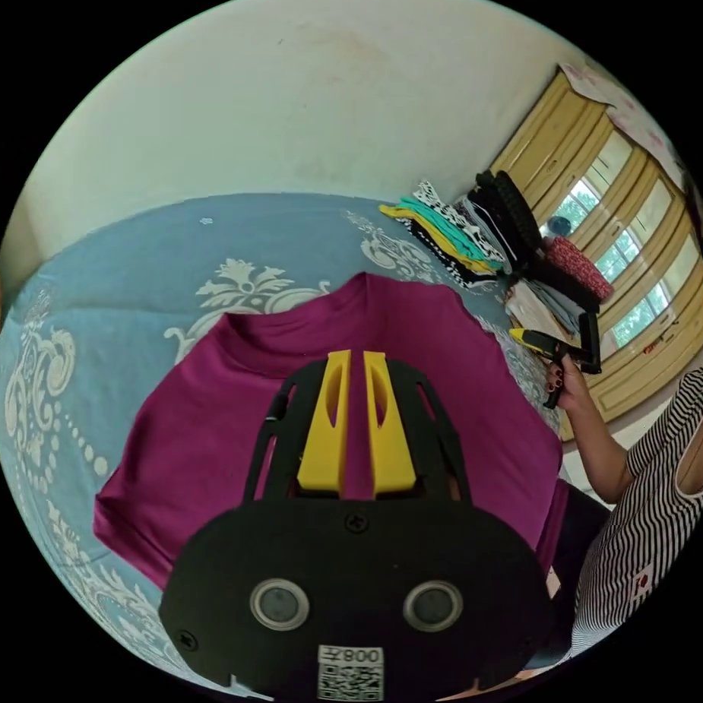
1. Could you tell me how far apart point (332,477) and the pink short sleeve shirt at (194,416) really are? Report lengths in inches.
6.1 inches
2. Could you tell me how far apart point (305,476) and point (499,273) really are? Report lengths in inches.
40.7 inches
3. Could you tell me how far apart point (207,221) and point (466,375) really are? Report lengths in inches.
20.7 inches
4. Could you tell me how far apart point (460,332) and point (292,524) really are? Report lengths in inches.
15.5 inches
5. What's the z-distance of the pink short sleeve shirt at (194,416) from the camera? Report lengths in inches.
5.8 inches
6. Between point (207,221) and point (305,476), which is further from where the shot was taken?
point (207,221)
